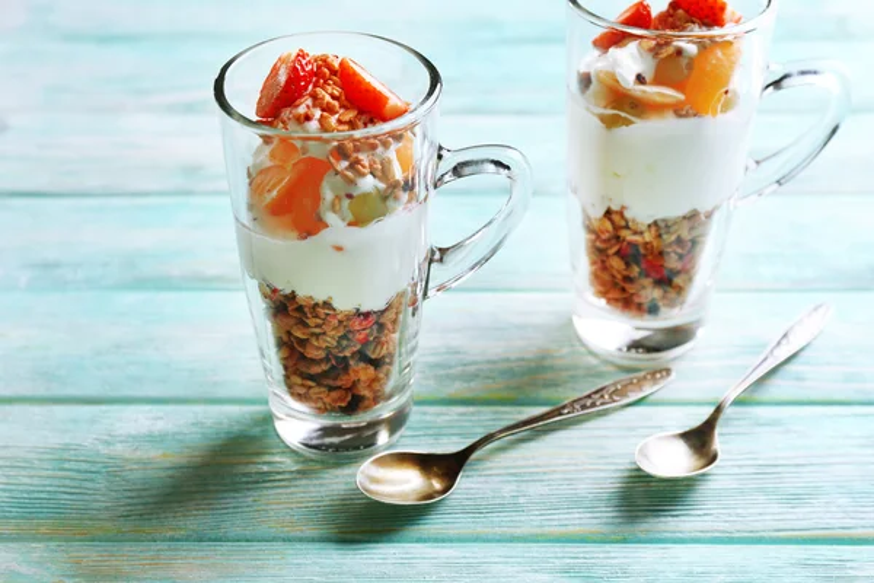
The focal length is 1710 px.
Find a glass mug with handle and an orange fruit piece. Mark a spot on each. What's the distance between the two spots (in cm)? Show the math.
Glass mug with handle: at (345, 231), depth ≈ 57.2 cm
Orange fruit piece: at (302, 196), depth ≈ 56.7 cm
Gap across the image ≈ 1.8 cm
Depth gap = 57.2 - 56.7 = 0.5 cm
Total distance = √(gap across the image² + depth gap²) = √(1.8² + 0.5²) = 1.9 cm
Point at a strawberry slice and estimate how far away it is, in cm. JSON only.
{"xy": [369, 92], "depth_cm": 57.9}
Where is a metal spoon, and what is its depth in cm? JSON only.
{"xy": [450, 465], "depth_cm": 61.6}
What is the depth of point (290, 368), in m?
0.614
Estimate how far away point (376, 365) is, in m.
0.613
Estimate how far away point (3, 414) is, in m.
0.645
